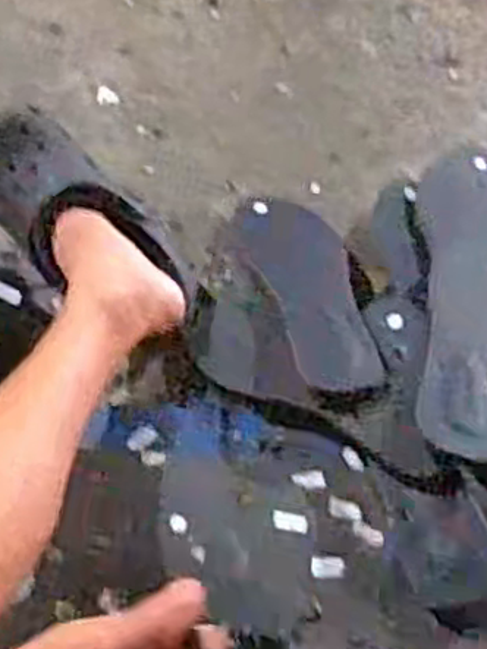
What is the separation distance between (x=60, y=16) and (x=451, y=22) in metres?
0.45

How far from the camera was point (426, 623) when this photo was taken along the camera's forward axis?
71.5 cm

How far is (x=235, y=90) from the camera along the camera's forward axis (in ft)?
3.27

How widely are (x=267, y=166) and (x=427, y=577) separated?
411 mm

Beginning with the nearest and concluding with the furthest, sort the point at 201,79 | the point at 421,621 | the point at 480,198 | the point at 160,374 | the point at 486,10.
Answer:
1. the point at 421,621
2. the point at 160,374
3. the point at 480,198
4. the point at 201,79
5. the point at 486,10

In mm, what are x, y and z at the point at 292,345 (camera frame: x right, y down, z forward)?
(40, 16, 814)

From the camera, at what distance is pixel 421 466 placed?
2.476ft

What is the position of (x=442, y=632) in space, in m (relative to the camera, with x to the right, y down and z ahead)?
(0.138, 0.213, 0.714)

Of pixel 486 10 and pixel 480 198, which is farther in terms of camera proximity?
pixel 486 10

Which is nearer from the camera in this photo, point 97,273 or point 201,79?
point 97,273

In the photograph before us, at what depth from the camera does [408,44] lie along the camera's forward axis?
3.492 feet

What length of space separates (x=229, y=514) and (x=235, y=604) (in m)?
0.06

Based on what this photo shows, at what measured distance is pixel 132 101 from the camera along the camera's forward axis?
97.5cm

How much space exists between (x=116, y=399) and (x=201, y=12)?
19.01 inches

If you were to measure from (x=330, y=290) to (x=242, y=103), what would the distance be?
0.25 meters

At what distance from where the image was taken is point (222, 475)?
2.454 feet

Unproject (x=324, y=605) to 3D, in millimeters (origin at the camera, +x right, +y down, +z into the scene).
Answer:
(56, 196, 709)

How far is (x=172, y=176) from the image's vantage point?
93.0cm

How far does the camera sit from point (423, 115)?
100.0cm

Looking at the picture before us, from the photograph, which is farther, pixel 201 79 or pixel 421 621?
pixel 201 79

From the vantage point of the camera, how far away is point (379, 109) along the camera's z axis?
0.98 metres

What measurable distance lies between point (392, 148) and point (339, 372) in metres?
0.27

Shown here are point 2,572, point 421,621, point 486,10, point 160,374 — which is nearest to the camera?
point 2,572
